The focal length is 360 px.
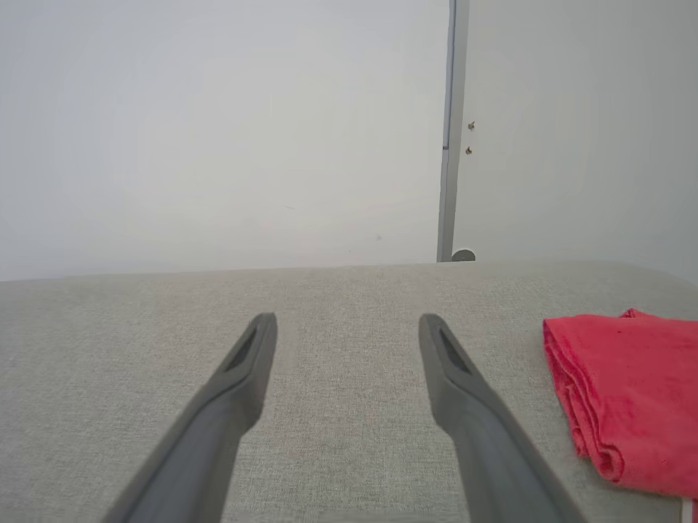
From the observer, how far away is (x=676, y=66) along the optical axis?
509mm

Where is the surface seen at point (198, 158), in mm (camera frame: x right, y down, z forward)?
(-242, -165, 567)

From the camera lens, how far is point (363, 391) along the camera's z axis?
256mm

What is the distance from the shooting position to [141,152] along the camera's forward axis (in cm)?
56.8

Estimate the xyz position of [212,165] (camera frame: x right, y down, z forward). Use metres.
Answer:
(-0.220, -0.155, 0.570)

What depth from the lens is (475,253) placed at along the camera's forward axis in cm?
69.1

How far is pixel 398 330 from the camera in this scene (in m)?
0.313

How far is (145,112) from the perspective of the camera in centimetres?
53.6

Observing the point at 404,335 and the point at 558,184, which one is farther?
the point at 558,184

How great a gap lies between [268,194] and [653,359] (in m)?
0.517

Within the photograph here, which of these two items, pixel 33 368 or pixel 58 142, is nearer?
pixel 33 368

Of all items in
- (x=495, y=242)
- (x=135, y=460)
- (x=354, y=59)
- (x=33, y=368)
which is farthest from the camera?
(x=495, y=242)

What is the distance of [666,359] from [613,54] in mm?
496

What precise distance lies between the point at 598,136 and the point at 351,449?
618 millimetres

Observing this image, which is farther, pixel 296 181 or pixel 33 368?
pixel 296 181

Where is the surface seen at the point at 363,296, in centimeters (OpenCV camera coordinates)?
(1.4, 3.6, 36.4)

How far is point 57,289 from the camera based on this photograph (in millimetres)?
431

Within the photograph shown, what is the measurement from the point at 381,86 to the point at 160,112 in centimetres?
33.7

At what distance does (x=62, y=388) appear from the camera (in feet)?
0.897

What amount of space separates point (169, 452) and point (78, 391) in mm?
282

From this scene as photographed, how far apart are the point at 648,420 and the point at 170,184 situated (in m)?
0.649

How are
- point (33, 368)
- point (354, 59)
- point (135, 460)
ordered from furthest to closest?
1. point (354, 59)
2. point (33, 368)
3. point (135, 460)

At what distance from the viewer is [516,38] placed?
0.502 meters
